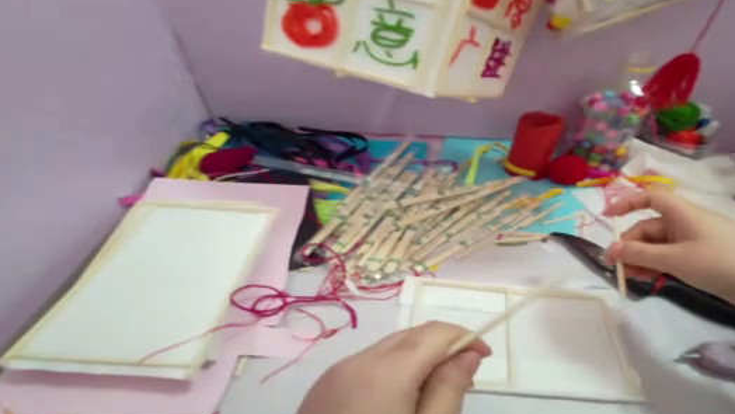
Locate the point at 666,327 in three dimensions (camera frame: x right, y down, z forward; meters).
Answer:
(0.263, 0.142, 0.348)

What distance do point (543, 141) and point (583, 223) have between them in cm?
14.4

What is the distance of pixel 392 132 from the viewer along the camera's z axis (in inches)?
24.24

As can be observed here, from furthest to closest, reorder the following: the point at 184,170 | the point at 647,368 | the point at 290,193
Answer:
the point at 184,170 → the point at 290,193 → the point at 647,368

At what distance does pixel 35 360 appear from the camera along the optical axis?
0.34 metres

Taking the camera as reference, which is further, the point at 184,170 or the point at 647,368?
the point at 184,170

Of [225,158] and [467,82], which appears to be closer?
[467,82]

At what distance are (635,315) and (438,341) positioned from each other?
0.26m

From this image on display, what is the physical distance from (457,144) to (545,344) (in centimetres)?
38.8

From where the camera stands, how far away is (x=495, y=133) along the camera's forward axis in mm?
629

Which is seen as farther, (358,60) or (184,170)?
(184,170)

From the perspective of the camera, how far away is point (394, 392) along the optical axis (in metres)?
0.19

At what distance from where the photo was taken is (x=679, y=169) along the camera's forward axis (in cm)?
49.6

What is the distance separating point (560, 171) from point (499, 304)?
257mm

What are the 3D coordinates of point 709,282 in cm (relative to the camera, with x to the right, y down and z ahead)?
(21.6, 6.4, 24.5)

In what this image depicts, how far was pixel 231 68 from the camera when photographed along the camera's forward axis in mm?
660

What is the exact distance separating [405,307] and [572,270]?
17.0cm

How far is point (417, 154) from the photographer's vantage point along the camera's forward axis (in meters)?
0.58

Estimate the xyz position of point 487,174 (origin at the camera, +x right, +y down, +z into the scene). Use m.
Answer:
(0.156, -0.057, 0.550)

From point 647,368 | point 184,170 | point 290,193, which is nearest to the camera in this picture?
point 647,368

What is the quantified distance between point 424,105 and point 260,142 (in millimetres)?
228

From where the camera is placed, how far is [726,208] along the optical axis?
0.45 m

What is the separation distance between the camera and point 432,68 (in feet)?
1.00
